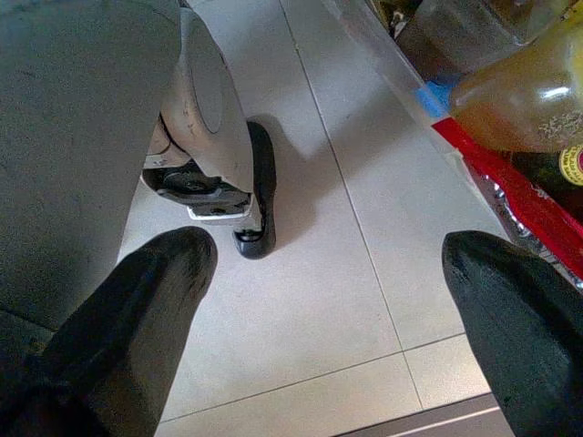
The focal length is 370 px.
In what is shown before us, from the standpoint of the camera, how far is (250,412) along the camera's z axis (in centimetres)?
67.3

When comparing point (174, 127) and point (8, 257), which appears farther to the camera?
point (174, 127)

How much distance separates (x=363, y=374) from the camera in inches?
25.56

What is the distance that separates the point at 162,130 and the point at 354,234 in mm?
449

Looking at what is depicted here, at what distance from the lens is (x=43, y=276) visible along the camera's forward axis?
0.079 m

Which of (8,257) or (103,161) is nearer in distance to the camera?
(8,257)

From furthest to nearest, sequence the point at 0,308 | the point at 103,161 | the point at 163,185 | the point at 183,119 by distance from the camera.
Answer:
the point at 163,185
the point at 183,119
the point at 103,161
the point at 0,308

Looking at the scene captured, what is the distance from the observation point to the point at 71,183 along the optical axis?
0.304 feet

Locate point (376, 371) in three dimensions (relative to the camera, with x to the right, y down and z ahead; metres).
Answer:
(0.149, 0.277, 0.647)

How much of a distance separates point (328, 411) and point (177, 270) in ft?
2.256

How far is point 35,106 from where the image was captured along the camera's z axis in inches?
3.46

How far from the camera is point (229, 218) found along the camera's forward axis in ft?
1.317

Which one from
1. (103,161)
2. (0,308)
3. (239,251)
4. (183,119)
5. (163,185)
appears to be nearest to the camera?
(0,308)

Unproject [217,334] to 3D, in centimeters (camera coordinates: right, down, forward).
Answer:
(-12.9, 20.8, 63.9)

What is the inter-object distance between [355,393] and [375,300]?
183 mm

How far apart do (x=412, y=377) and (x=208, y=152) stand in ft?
1.915

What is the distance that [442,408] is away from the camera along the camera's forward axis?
0.638 metres

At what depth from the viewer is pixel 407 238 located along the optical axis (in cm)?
58.8

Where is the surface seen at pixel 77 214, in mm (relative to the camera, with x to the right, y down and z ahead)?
(-54, 0, 93)

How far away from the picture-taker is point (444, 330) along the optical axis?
0.608m

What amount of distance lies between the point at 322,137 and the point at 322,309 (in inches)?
11.26

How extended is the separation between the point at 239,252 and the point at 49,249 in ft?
1.618

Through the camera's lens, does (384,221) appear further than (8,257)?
Yes
